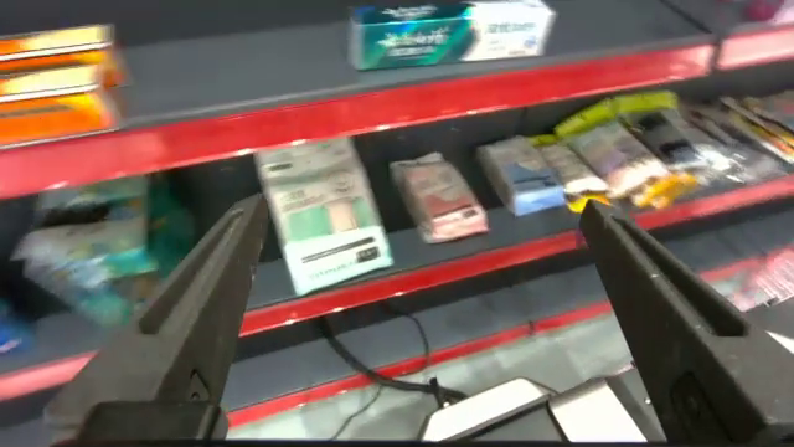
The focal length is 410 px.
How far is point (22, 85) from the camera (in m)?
0.318
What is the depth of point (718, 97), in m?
1.112
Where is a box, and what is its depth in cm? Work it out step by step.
Pixel: (459, 31)
Edge pixels: (350, 38), (550, 28)
Apparent span = sqrt((550 - 350)^2 + (38 - 28)^2) = 200 px
Physical span ≈ 21.2 cm
Distance from the camera = focal length * physical span / apparent span = 410 * 21.2 / 200 = 43.5 cm
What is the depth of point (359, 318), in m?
1.073
